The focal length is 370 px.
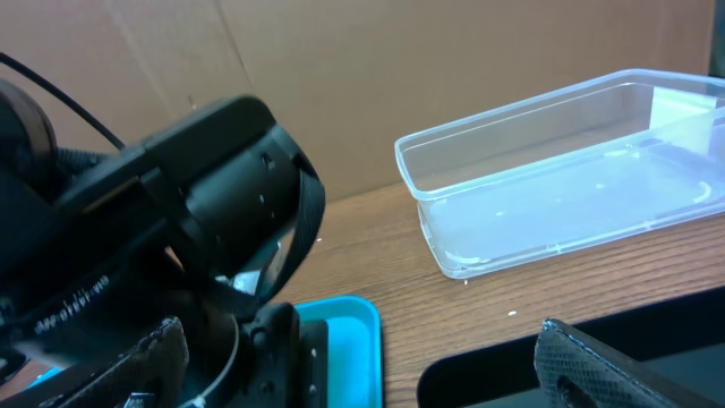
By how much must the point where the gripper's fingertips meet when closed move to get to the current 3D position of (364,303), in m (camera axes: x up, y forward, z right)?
(-0.065, 0.270, 0.005)

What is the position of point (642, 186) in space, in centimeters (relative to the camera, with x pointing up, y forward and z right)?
(1.5, 33.4, 26.1)

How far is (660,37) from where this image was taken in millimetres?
534

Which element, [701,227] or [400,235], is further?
[400,235]

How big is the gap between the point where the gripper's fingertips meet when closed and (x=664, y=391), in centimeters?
6.1

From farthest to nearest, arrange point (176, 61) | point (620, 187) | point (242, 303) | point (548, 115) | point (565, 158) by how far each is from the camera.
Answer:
point (176, 61)
point (548, 115)
point (620, 187)
point (565, 158)
point (242, 303)

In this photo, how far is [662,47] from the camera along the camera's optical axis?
539 millimetres

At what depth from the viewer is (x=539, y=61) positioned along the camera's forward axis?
1.804ft

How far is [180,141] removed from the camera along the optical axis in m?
0.143

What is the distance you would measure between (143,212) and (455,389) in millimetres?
227

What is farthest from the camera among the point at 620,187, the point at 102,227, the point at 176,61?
the point at 176,61

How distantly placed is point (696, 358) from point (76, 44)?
2.572 feet

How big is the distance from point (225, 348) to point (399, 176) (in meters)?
0.485

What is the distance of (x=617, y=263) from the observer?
0.332 m

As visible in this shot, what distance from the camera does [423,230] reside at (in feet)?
1.576

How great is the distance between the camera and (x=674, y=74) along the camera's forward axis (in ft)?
1.321

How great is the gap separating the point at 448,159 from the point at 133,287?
1.374ft

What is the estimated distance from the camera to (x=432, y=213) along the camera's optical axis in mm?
352

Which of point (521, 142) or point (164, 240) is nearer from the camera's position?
point (164, 240)

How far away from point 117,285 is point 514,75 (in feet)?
1.907

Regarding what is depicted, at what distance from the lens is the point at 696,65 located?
0.550 m

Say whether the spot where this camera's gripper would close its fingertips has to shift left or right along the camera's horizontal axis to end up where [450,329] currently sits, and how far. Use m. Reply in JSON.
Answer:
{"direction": "right", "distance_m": 0.081}

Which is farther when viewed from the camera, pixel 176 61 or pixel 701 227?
pixel 176 61

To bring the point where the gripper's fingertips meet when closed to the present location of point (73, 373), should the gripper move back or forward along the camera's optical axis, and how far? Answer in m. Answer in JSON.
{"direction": "back", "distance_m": 0.031}

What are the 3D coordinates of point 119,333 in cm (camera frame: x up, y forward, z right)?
(-4.9, 13.6, -8.9)

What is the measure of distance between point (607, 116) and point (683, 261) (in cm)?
23.3

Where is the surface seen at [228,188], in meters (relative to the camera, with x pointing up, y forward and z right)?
(0.006, 0.152, -0.054)
